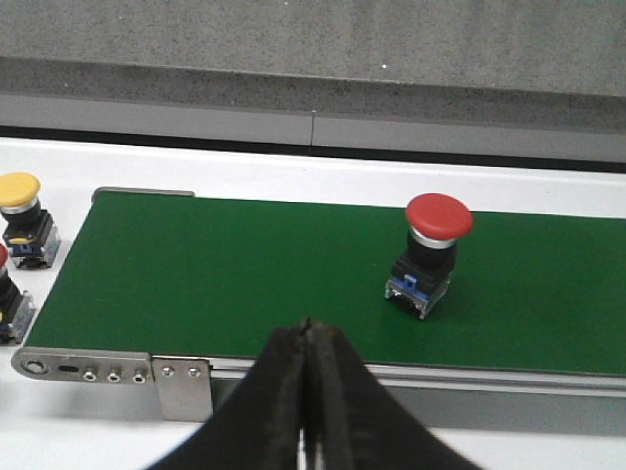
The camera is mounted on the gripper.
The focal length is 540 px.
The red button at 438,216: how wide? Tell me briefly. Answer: Approximately 3.7 centimeters.
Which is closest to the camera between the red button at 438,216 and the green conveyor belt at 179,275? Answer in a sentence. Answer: That would be the red button.
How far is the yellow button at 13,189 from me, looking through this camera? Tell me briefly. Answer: Estimated at 41.2 centimeters.
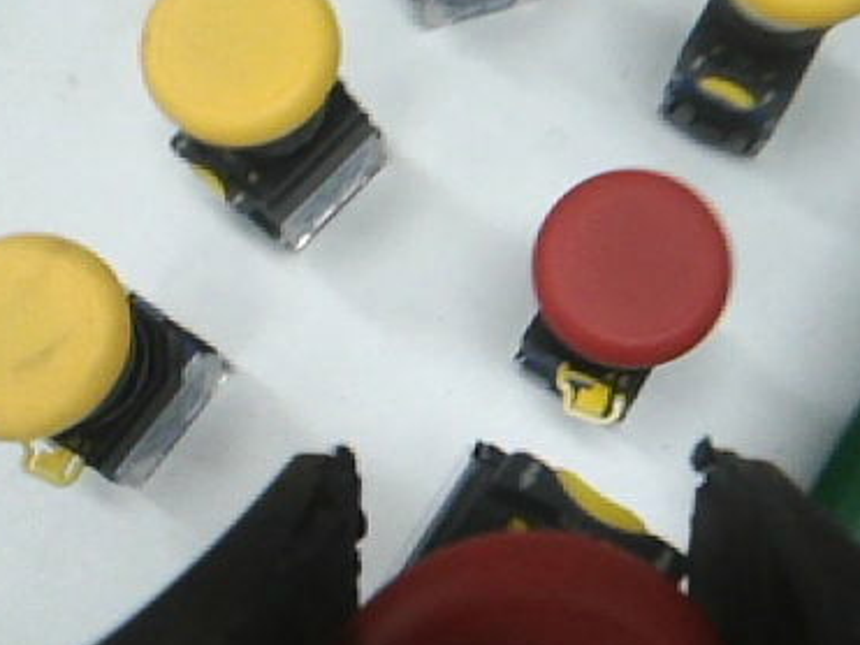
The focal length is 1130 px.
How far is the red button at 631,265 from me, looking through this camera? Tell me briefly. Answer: Estimated at 21.3 centimeters.
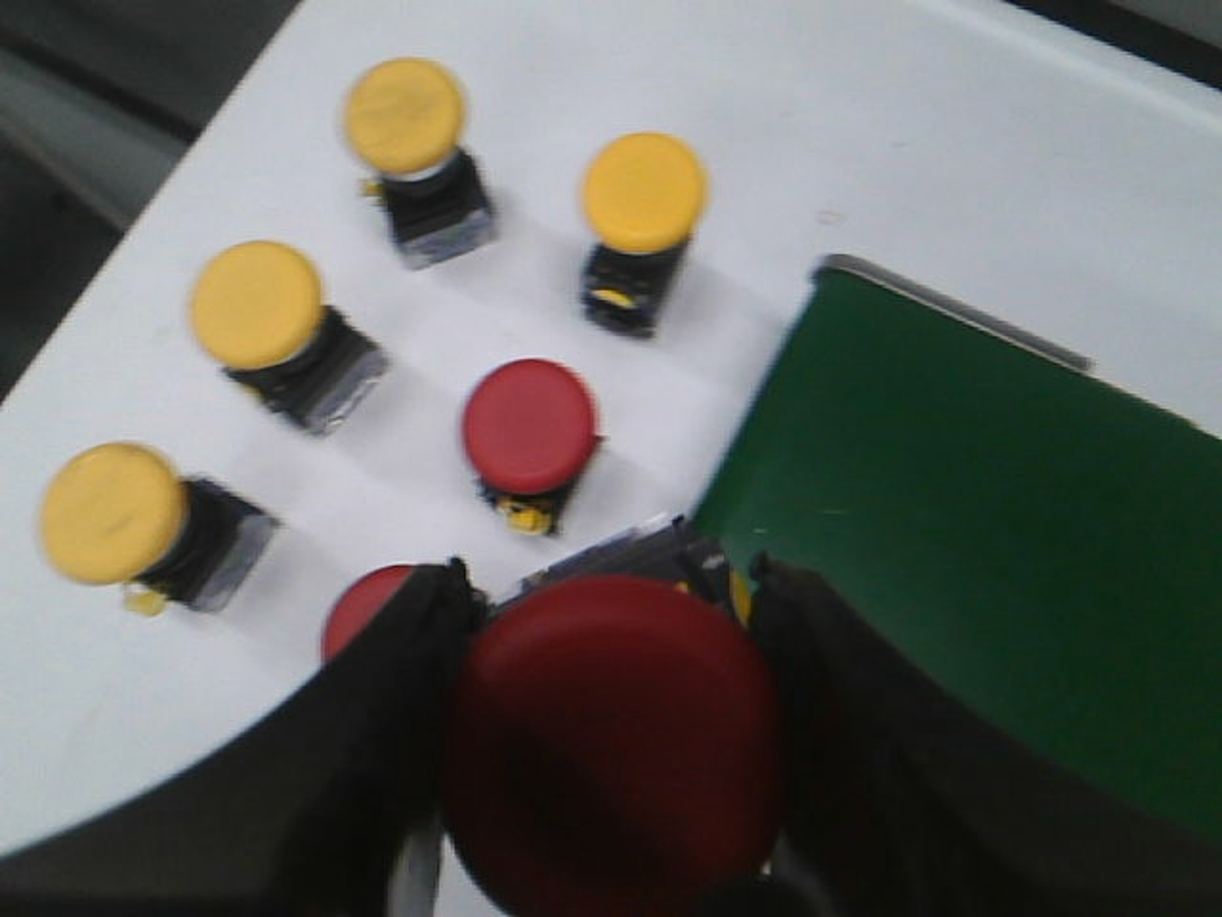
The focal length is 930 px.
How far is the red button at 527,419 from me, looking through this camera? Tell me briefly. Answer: Estimated at 25.6 centimeters.
